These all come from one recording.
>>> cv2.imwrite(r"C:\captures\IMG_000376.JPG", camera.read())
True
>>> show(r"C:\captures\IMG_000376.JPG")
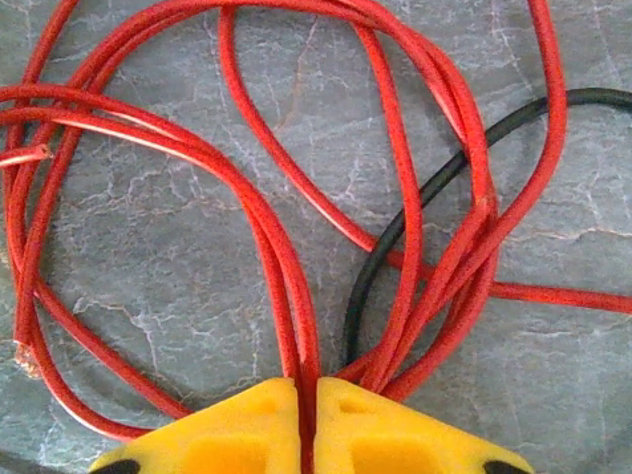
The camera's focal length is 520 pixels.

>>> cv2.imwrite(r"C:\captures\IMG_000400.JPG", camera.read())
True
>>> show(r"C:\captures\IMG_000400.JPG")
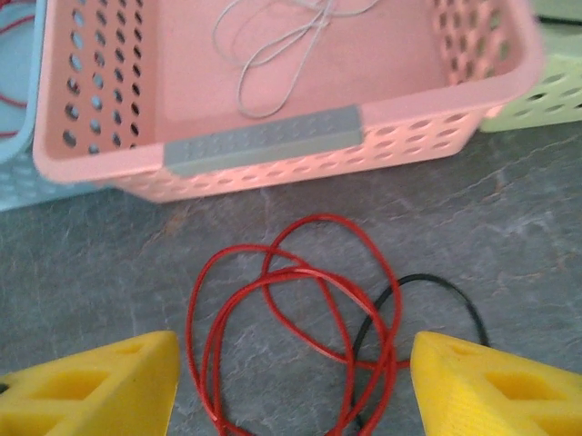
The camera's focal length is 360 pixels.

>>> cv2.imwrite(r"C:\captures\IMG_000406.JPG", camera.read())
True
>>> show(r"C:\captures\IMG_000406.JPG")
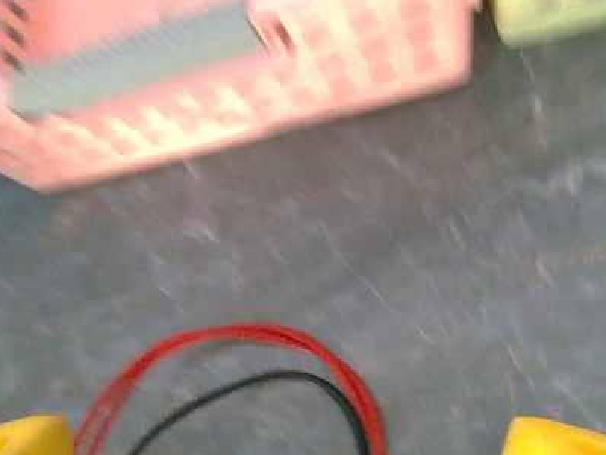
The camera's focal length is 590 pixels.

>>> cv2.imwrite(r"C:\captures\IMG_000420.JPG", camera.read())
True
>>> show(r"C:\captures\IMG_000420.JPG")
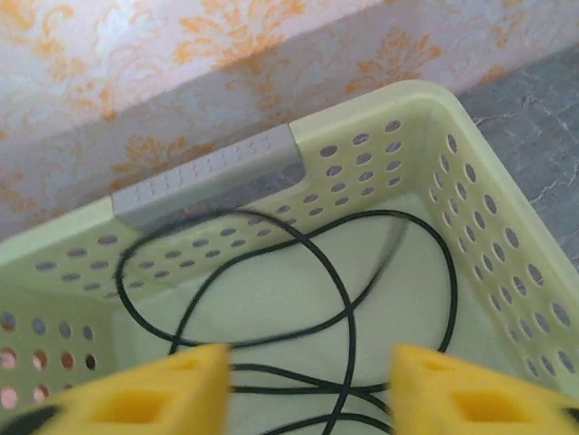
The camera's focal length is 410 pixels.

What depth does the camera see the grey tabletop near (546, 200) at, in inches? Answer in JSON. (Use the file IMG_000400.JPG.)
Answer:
{"result_in": 7.5}
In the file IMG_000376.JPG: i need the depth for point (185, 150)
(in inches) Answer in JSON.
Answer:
{"result_in": 4.3}
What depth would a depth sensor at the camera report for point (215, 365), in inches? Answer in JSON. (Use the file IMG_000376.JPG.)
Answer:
{"result_in": 4.6}
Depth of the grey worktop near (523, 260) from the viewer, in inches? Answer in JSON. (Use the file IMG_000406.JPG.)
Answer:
{"result_in": 7.7}
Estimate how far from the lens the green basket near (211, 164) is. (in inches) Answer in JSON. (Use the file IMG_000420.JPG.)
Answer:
{"result_in": 6.6}
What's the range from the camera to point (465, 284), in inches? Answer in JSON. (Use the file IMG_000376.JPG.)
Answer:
{"result_in": 4.1}
